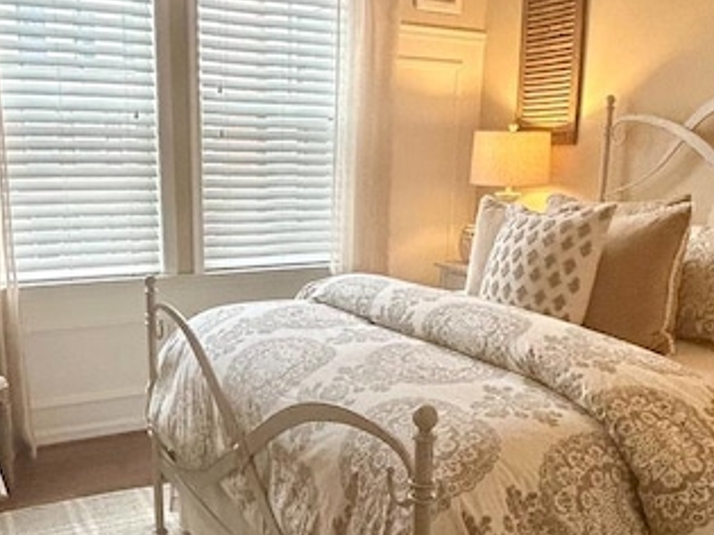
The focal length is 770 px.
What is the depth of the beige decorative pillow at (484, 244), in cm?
282.0
